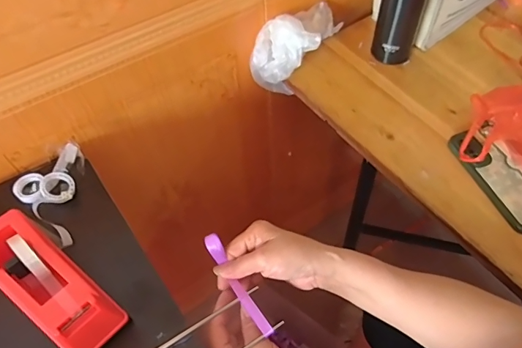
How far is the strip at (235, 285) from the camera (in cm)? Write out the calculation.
Opposite edges: (208, 235), (267, 336)
Physical size ≈ 12.3 cm
Size in the image = √((267 - 208)² + (336 - 235)²) = 117 px
Focal length ≈ 420 px
Distance = focal length × physical size / size in the image = 420 × 12.3 / 117 = 44.2 cm
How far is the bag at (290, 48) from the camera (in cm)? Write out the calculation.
Opposite edges: (322, 1), (261, 86)
Physical size ≈ 16.5 cm
Size in the image = √((322 - 261)² + (86 - 1)²) = 105 px
Distance = focal length × physical size / size in the image = 420 × 16.5 / 105 = 66.0 cm
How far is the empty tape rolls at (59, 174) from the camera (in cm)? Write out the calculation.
Opposite edges: (20, 201), (83, 155)
Physical size ≈ 9.4 cm
Size in the image = √((83 - 20)² + (201 - 155)²) = 78 px
Distance = focal length × physical size / size in the image = 420 × 9.4 / 78 = 50.6 cm
